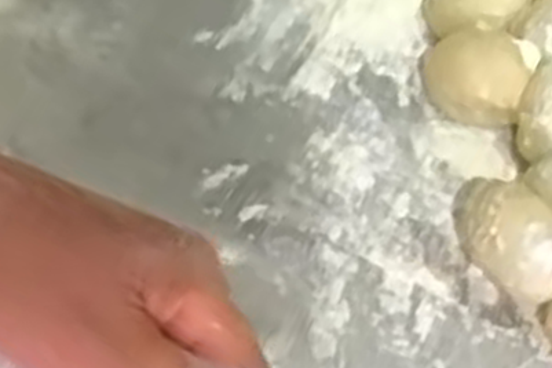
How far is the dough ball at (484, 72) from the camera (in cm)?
61.8
